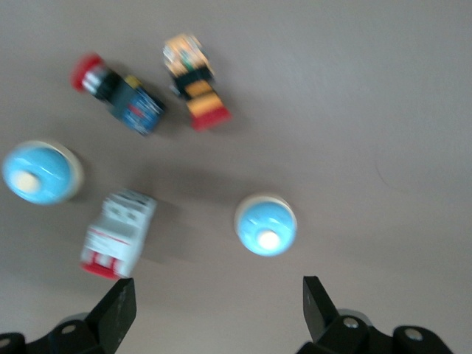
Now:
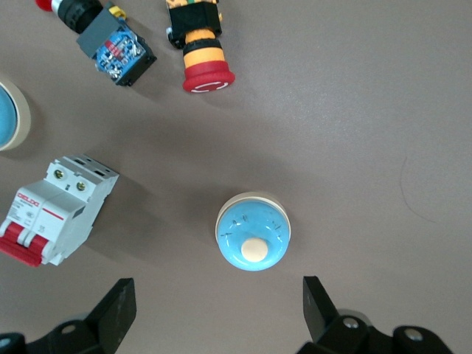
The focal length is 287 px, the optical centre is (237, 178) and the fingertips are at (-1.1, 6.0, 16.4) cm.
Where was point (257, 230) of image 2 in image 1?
[269, 225]
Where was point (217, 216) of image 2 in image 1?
[235, 218]
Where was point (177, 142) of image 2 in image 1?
[195, 167]
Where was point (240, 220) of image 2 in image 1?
[254, 219]
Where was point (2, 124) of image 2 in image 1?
[63, 177]
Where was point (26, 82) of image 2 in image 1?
[73, 144]
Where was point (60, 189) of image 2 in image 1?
[118, 221]
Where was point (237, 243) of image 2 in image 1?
[255, 237]
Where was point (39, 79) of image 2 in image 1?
[82, 140]
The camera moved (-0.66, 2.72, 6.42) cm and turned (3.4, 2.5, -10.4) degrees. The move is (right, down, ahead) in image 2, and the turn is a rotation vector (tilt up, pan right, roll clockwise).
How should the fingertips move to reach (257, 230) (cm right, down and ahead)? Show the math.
In image 1: (269, 225)
Lens distortion: small
Without the rotation = (269, 225) rotated by (-3.4, -2.5, 10.4) degrees = (246, 246)
Shift in y = 246 - 230 = 16 px
Pixels from centre = 246 - 178 = 68 px
Depth = (focal length × move down - pixels from centre × move ahead) / shift = (287 × 2.72 - 68 × 6.42) / 16 = (780.64 - 436.56) / 16 = 344.08 / 16 = 21.5 cm
Right of the camera = (x - centre x) × depth / focal length = (257 - 237) × 21.5 / 287 = 1.5 cm
Down from the camera = (y - centre y) × depth / focal length = (230 - 178) × 21.5 / 287 = 3.9 cm
From the fingertips = (right, down, depth) - fingertips = (1.5, 3.9, 21.5) - (-1.1, 6.0, 16.4) = (2.6, -2.1, 5.1) cm
If I closed now, would that point be between the fingertips? no
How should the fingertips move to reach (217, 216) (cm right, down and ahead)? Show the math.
In image 1: (235, 218)
Lens distortion: small
Without the rotation = (235, 218) rotated by (-3.4, -2.5, 10.4) degrees = (214, 233)
Shift in y = 233 - 216 = 17 px
Pixels from centre = 233 - 178 = 55 px
Depth = (focal length × move down - pixels from centre × move ahead) / shift = (287 × 2.72 - 55 × 6.42) / 17 = (780.64 - 353.1) / 17 = 427.54 / 17 = 25.1 cm
Right of the camera = (x - centre x) × depth / focal length = (217 - 237) × 25.1 / 287 = -1.7 cm
Down from the camera = (y - centre y) × depth / focal length = (216 - 178) × 25.1 / 287 = 3.3 cm
From the fingertips = (right, down, depth) - fingertips = (-1.7, 3.3, 25.1) - (-1.1, 6.0, 16.4) = (-0.6, -2.7, 8.7) cm
If I closed now, would that point be between the fingertips? no
